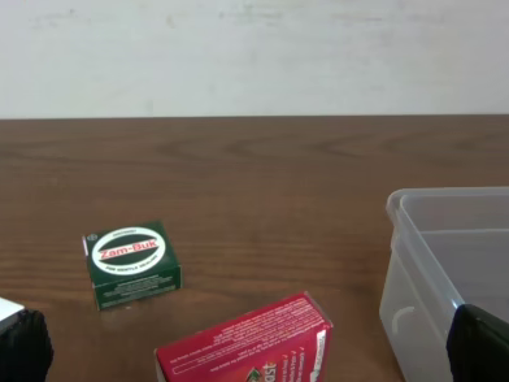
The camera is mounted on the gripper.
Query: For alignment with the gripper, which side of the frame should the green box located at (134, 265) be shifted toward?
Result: right
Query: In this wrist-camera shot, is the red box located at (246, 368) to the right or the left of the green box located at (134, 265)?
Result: right
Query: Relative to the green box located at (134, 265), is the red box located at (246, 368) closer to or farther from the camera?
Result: closer
